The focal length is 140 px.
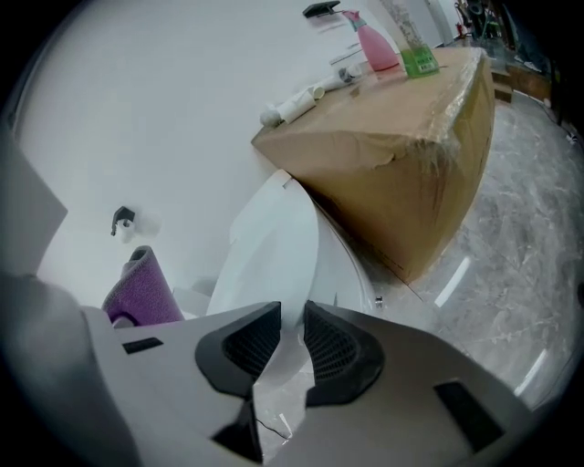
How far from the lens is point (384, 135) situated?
0.091 metres

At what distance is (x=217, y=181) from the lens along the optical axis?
689mm

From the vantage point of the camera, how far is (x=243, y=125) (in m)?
0.580

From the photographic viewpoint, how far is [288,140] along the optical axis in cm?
27.1

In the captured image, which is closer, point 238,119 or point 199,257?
point 238,119

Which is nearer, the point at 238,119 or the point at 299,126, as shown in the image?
the point at 299,126

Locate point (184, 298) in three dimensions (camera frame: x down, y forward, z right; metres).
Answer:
(0.443, 0.752, -0.737)

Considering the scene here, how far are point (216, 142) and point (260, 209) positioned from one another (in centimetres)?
45.2

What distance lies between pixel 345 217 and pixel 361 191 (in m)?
0.244

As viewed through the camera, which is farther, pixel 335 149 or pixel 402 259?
pixel 402 259

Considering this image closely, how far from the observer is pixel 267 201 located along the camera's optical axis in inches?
20.81

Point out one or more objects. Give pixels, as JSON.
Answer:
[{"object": "pink spray bottle", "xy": [374, 45]}, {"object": "green bottle", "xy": [418, 55]}]

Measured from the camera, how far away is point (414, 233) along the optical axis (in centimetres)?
17.4

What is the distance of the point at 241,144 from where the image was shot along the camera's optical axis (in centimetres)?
63.3

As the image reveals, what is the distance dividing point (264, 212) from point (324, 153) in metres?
0.353

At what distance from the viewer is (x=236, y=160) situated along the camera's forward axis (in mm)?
668

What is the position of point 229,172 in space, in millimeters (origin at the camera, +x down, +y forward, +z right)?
(-340, 688, -349)

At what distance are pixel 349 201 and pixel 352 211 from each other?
0.167 feet
